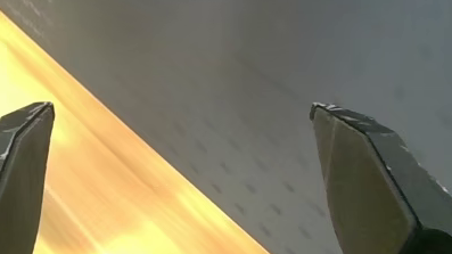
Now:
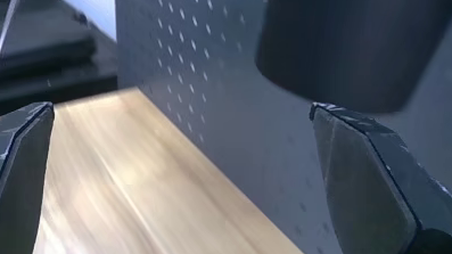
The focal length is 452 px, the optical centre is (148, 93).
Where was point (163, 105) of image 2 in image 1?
[7, 8]
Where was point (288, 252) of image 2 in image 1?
[128, 138]
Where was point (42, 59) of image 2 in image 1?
out of view
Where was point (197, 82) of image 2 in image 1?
out of view
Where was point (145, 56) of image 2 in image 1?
out of view
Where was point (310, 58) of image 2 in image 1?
out of view
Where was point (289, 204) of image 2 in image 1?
[129, 96]
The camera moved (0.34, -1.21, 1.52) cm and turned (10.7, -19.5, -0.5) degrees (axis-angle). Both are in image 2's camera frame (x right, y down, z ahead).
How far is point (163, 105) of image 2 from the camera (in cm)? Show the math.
Match in image 1: (7, 8)
Lens distortion: small
Without the rotation = (7, 8) rotated by (-10.7, 19.5, 0.5) degrees = (167, 96)
Shift in y = 96 - 105 = -9 px, too small to triangulate
Estimated depth: about 53.3 cm
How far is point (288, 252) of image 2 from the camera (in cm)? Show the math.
Match in image 1: (128, 138)
Lens distortion: small
Without the rotation = (128, 138) rotated by (-10.7, 19.5, 0.5) degrees = (288, 231)
Shift in y = 231 - 252 = -21 px
Pixels from centre = 231 - 93 = 138 px
Depth = (focal length * move down - pixels from centre * move ahead) / shift = (452 * (-1.21) - 138 * 1.52) / (-21) = (-546.92 - 209.76) / (-21) = -756.68 / (-21) = 36.0 cm
